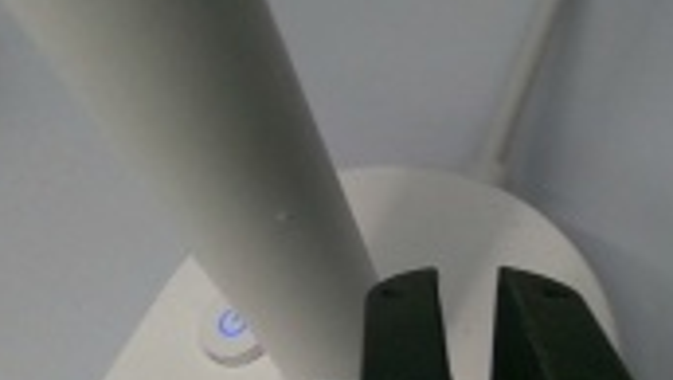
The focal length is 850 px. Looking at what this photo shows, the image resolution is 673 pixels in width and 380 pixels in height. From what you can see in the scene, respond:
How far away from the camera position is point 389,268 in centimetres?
17.2

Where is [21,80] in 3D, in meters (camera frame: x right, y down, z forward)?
(-0.099, -0.034, 0.277)

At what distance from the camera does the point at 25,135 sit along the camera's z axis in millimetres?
263

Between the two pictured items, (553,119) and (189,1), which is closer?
(189,1)

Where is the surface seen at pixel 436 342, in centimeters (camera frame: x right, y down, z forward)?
(1.0, 1.5, 8.2)

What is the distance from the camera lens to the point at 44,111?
267 mm

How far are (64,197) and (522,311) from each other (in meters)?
0.185

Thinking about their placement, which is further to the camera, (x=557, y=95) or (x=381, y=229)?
(x=557, y=95)

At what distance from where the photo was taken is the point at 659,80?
0.717 feet

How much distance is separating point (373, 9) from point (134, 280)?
105 mm

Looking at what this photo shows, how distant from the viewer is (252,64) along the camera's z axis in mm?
87

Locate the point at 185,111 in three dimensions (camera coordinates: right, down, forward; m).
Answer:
(-0.015, -0.008, 0.086)

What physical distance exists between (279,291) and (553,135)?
0.141 metres

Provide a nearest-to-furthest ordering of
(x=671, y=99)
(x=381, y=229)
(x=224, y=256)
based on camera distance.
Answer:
(x=224, y=256), (x=381, y=229), (x=671, y=99)

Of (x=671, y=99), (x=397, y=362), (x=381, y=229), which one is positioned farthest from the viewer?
(x=671, y=99)

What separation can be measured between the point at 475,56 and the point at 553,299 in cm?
15.6

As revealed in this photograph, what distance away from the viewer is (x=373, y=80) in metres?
0.242

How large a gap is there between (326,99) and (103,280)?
7.8 cm

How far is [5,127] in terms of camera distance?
10.53 inches

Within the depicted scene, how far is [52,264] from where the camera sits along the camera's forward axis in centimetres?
23.2

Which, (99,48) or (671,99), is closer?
(99,48)

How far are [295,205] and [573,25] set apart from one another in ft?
0.520

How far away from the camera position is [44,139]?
26.0 centimetres
